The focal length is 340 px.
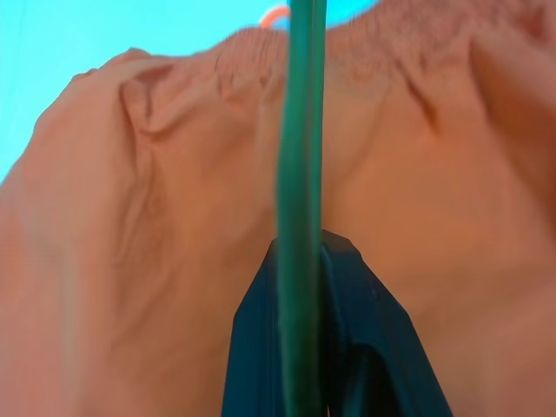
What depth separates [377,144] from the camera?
0.464 ft

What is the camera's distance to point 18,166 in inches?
5.86

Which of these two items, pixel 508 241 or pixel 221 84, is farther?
pixel 221 84

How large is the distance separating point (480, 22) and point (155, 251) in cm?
16.5

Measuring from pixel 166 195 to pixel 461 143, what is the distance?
0.400ft

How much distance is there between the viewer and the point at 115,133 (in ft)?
0.476

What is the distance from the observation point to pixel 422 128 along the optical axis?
14.2cm

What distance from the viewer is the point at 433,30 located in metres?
0.152

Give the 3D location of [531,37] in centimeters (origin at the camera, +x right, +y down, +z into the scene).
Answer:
(10.1, -6.9, 13.5)

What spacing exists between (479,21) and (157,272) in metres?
0.168

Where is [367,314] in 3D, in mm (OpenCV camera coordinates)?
(16, 19, 63)

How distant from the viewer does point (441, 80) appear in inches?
5.60

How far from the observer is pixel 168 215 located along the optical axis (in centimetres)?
14.0

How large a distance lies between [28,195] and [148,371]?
0.301 ft

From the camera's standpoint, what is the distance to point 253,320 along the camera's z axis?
0.214ft
